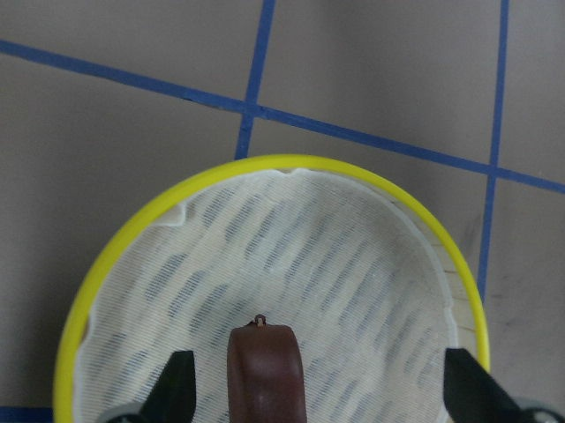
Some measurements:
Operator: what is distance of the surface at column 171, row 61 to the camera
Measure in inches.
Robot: 12 in
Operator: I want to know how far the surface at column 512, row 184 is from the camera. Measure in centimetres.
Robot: 40 cm
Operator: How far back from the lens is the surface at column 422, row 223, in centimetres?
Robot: 26 cm
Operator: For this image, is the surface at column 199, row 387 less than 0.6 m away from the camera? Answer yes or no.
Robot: yes
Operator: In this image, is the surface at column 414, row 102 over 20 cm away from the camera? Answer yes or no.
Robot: yes
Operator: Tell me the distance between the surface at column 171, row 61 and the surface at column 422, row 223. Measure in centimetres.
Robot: 22 cm
